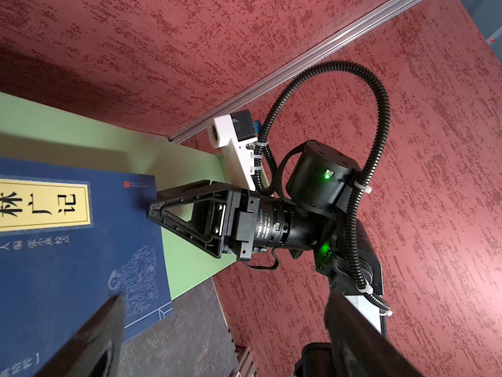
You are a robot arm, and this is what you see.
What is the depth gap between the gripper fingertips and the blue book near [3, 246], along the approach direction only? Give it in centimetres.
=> around 5.1 centimetres
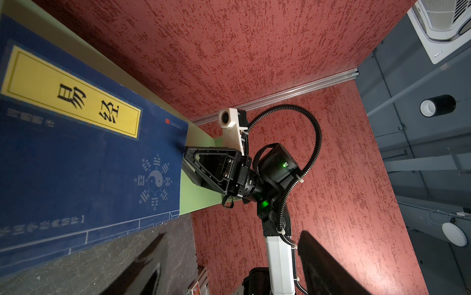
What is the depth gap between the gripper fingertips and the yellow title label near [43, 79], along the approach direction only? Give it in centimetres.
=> around 5.2 centimetres
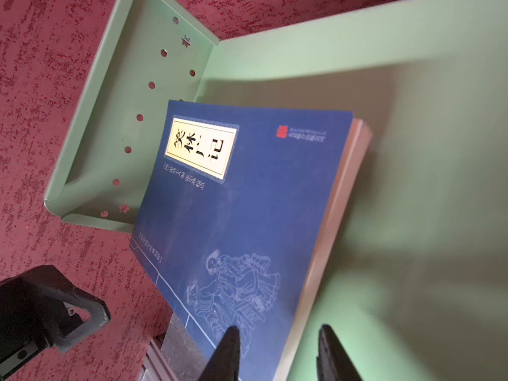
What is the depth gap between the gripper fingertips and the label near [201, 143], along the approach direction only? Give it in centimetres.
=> around 11.8 centimetres
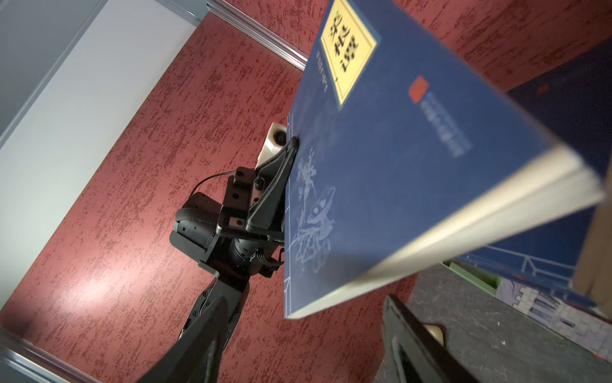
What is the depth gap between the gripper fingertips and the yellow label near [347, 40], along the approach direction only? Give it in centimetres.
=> around 8.0 centimetres
